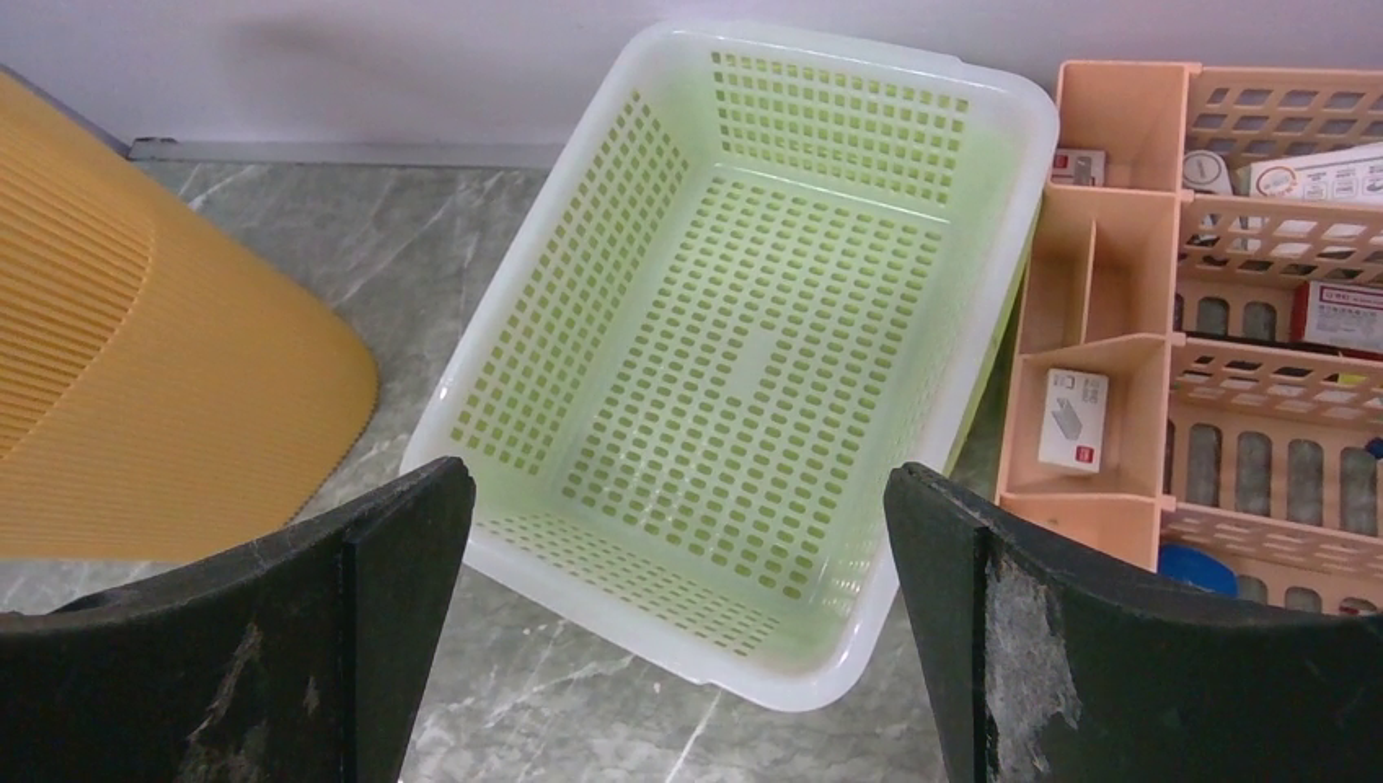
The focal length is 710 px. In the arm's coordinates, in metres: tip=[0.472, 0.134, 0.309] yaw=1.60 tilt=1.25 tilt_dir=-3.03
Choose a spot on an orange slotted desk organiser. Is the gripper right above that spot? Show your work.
Orange slotted desk organiser: at (189, 382)
Going straight down, the gripper lands at: (808, 595)
Offset right in the image ≈ -0.328 m
Offset up in the image ≈ 0.107 m
Image right, in the arm's axes = (cos(yaw), sin(yaw)) = (cos(1.60), sin(1.60)) = (-0.029, 1.000)
Image up, in the arm's axes = (-sin(yaw), cos(yaw)) = (-1.000, -0.029)
Move = offset right · image right + offset up · image up = -0.328 · (-0.029, 1.000) + 0.107 · (-1.000, -0.029) = (-0.097, -0.331) m
Goal = tip + move = (0.472, 0.134) + (-0.097, -0.331) = (0.375, -0.197) m
Distance to move = √((-0.097)² + (-0.331)²) = 0.345 m
Lined up (within 0.02 m)? 0.345 ≥ 0.02, so no
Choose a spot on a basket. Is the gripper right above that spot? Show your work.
Basket: at (728, 346)
Going straight down, the gripper lands at: (808, 595)
Offset right in the image ≈ -0.046 m
Offset up in the image ≈ 0.161 m
Image right, in the arm's axes = (cos(yaw), sin(yaw)) = (cos(1.60), sin(1.60)) = (-0.029, 1.000)
Image up, in the arm's axes = (-sin(yaw), cos(yaw)) = (-1.000, -0.029)
Move = offset right · image right + offset up · image up = -0.046 · (-0.029, 1.000) + 0.161 · (-1.000, -0.029) = (-0.160, -0.051) m
Goal = tip + move = (0.472, 0.134) + (-0.160, -0.051) = (0.312, 0.083) m
Distance to move = √((-0.160)² + (-0.051)²) = 0.168 m
Lined up (within 0.02 m)? 0.168 ≥ 0.02, so no
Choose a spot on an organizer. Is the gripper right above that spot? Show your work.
Organizer: at (1237, 477)
Going straight down, the gripper lands at: (808, 595)
Offset right in the image ≈ 0.240 m
Offset up in the image ≈ 0.060 m
Image right, in the arm's axes = (cos(yaw), sin(yaw)) = (cos(1.60), sin(1.60)) = (-0.029, 1.000)
Image up, in the arm's axes = (-sin(yaw), cos(yaw)) = (-1.000, -0.029)
Move = offset right · image right + offset up · image up = 0.240 · (-0.029, 1.000) + 0.060 · (-1.000, -0.029) = (-0.067, 0.238) m
Goal = tip + move = (0.472, 0.134) + (-0.067, 0.238) = (0.405, 0.372) m
Distance to move = √((-0.067)² + 0.238²) = 0.247 m
Lined up (within 0.02 m)? 0.247 ≥ 0.02, so no
